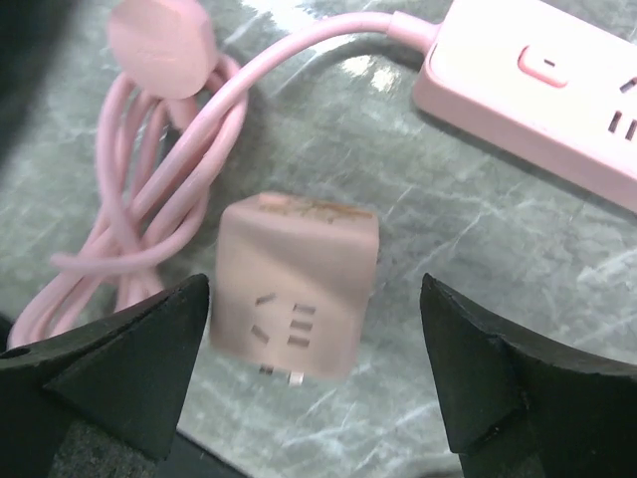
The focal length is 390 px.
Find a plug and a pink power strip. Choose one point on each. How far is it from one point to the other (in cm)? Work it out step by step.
Plug: at (297, 256), depth ≈ 12.6 cm
Pink power strip: at (521, 74), depth ≈ 13.4 cm
Offset in the image plane ≈ 9.9 cm
Depth offset = 13.4 - 12.6 = 0.8 cm
Distance = sqrt(offset in the image plane^2 + depth offset^2) = sqrt(9.9^2 + 0.8^2) = 9.9 cm
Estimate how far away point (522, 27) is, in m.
0.134
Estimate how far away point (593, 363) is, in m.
0.070
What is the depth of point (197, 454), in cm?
22.5
